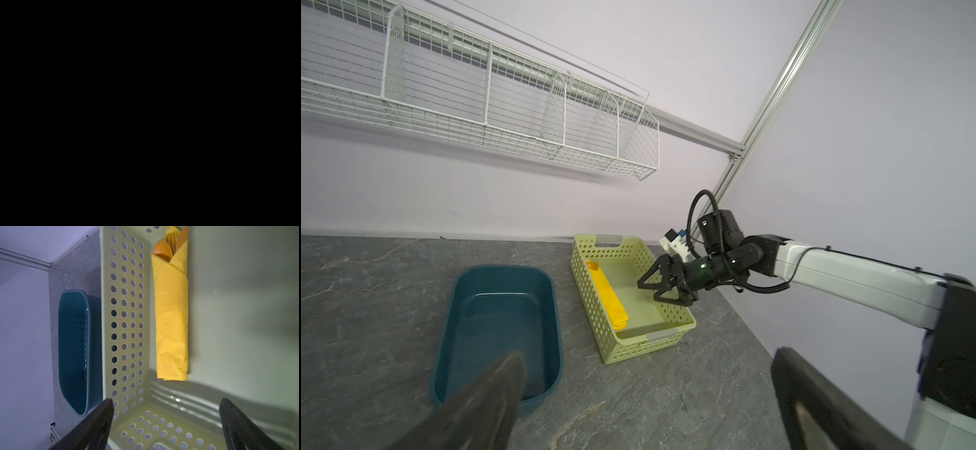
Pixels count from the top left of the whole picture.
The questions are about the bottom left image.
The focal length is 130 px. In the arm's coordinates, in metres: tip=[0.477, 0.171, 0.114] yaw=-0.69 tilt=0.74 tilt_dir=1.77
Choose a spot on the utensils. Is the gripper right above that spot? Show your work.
Utensils: at (168, 245)
Going straight down, the gripper lands at: (203, 371)
Gap right in the image ≈ -0.040 m
Gap up in the image ≈ 0.160 m
Image right, in the arm's axes = (cos(yaw), sin(yaw)) = (cos(-0.69), sin(-0.69)) = (0.771, -0.637)
Image up, in the arm's axes = (-sin(yaw), cos(yaw)) = (0.637, 0.771)
Move = gap right × image right + gap up × image up = -0.040 × (0.771, -0.637) + 0.160 × (0.637, 0.771) = (0.071, 0.149) m
New position = tip + move = (0.477, 0.171) + (0.071, 0.149) = (0.548, 0.320) m
Length of the move = √(0.071² + 0.149²) = 0.165 m
Lined up (within 0.02 m)? 0.165 ≥ 0.02, so no
